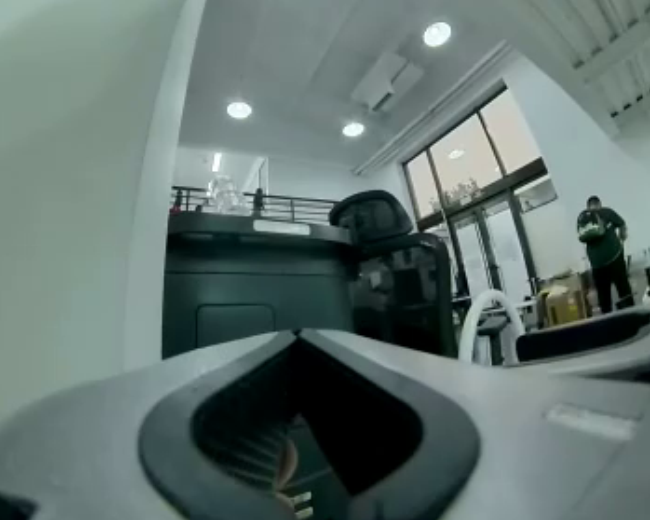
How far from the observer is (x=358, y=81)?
15.610 feet

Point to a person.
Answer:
(600,245)

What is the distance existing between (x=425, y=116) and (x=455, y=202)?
6.366 feet

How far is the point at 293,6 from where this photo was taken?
3224 millimetres

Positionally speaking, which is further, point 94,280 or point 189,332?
point 189,332

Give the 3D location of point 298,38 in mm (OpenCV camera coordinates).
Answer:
(-350, -3693, 3775)

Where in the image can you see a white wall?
[17, 228]

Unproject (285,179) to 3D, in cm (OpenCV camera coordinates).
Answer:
(-86.8, -179.9, 610.5)

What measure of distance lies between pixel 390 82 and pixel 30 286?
592.9 cm

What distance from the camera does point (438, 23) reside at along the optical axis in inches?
139.95

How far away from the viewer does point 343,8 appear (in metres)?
3.345

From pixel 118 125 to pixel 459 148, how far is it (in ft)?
21.989

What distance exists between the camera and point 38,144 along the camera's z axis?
0.094 meters

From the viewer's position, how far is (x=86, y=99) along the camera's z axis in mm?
108

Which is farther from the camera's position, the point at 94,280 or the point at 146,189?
the point at 146,189

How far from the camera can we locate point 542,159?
3.881 metres

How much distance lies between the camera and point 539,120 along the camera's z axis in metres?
3.796

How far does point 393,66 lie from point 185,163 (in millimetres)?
4795

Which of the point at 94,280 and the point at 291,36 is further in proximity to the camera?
the point at 291,36
